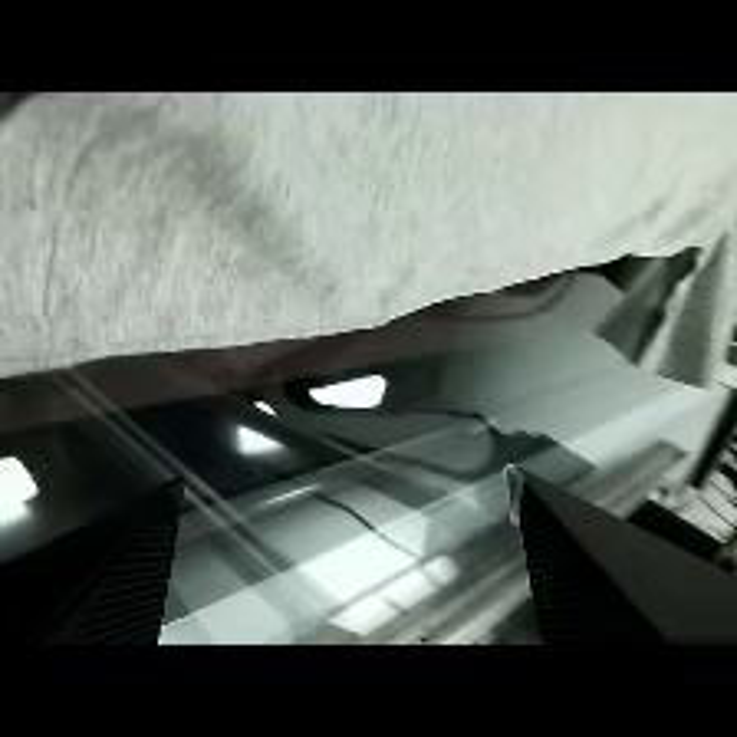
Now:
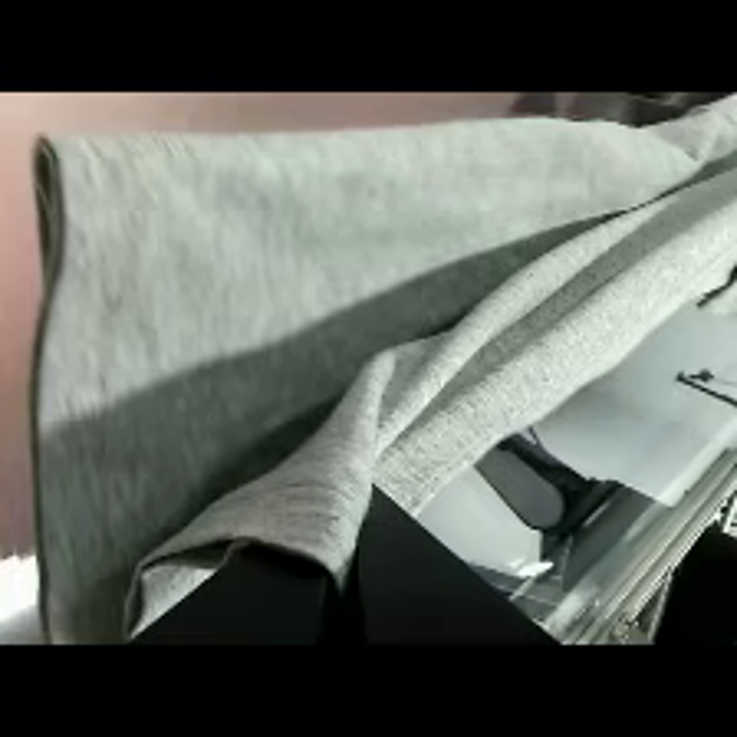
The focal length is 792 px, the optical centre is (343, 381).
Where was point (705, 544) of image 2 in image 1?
[642, 514]
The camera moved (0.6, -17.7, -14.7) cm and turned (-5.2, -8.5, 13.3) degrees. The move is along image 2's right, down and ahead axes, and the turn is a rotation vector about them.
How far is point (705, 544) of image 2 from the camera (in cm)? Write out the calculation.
In image 1: (642, 514)
Lens distortion: small
Corrected for the turn = (642, 514) rotated by (5.2, 8.5, -13.3) degrees = (798, 358)
Shift in y = 358 − 544 = -186 px
Pixels from centre = 358 − 381 = -23 px
Depth = (focal length × move down − pixels from centre × move ahead) / shift = (792 × (-17.7) − (-23) × (-14.7)) / (-186) = (-14018.4 − 338.1) / (-186) = -14356.5 / (-186) = 77.2 cm
